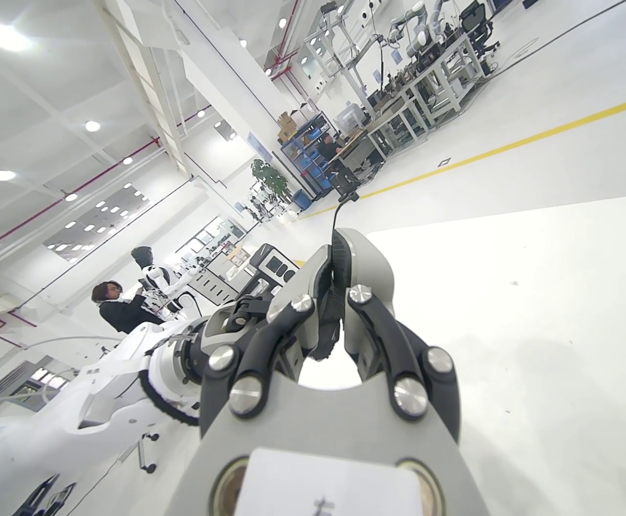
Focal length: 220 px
distance from the surface at [247, 239] to the surface at [513, 408] is roughly 6.36 m
Of the surface at [455, 169] and the surface at [247, 239], the one farther from the camera is the surface at [247, 239].
From where the picture was taken, the surface at [497, 115] is about 2.39 m away.
The camera is separated from the surface at [554, 172] by 1.35 m.
From the viewpoint of this photo, the surface at [299, 348] is 0.09 m away.
The depth of the surface at [400, 245] is 0.63 m.
Between the surface at [497, 115] and the surface at [400, 245], the distance is 2.77 m.
